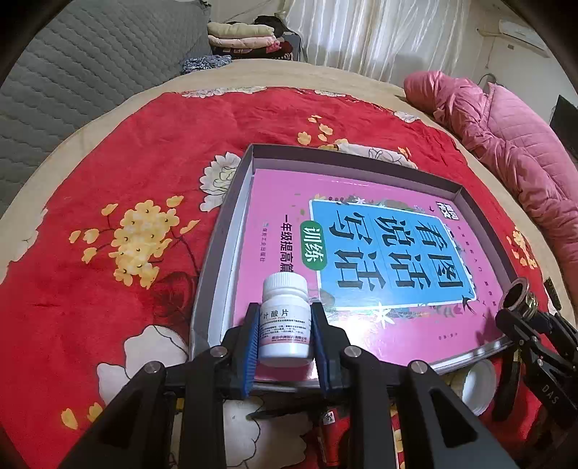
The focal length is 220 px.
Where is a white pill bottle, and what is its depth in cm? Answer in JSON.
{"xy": [285, 319], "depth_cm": 10.1}
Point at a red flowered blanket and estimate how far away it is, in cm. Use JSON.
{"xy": [108, 180], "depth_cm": 19.4}
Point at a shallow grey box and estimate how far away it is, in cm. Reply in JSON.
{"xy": [231, 216], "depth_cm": 16.7}
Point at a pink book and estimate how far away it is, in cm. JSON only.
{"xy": [361, 260], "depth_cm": 17.3}
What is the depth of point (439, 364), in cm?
11.9
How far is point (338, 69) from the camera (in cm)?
109.1
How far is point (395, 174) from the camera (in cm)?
24.1
